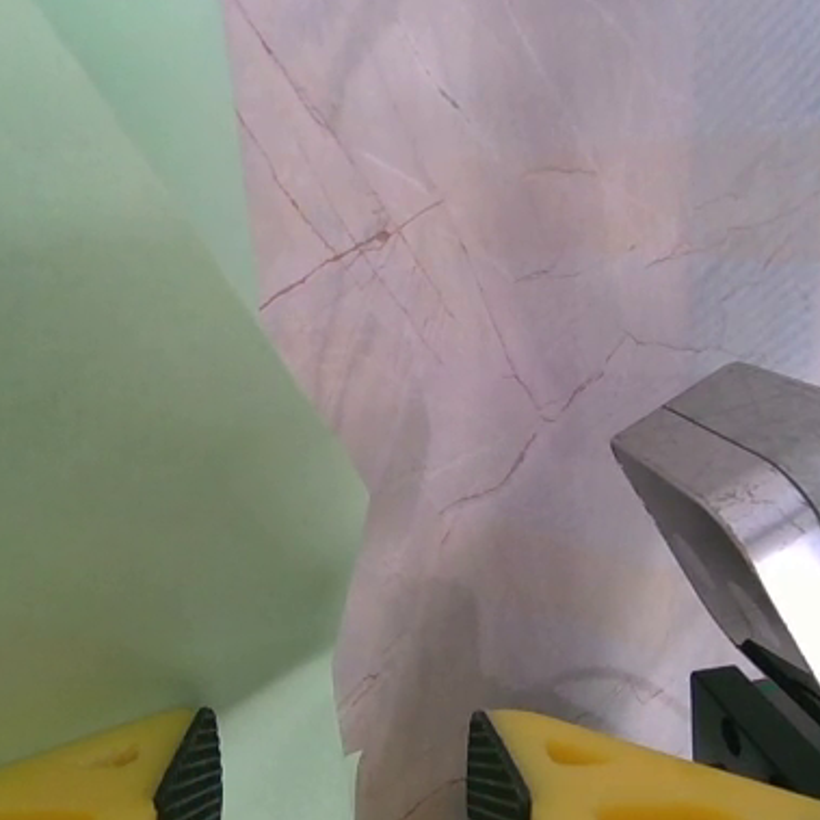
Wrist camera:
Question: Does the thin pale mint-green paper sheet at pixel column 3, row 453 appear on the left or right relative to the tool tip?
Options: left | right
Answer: left

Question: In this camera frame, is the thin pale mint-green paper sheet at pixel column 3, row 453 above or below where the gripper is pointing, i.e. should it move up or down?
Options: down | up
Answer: up

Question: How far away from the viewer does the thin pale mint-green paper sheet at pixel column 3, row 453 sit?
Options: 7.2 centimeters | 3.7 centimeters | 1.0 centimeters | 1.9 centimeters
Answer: 7.2 centimeters

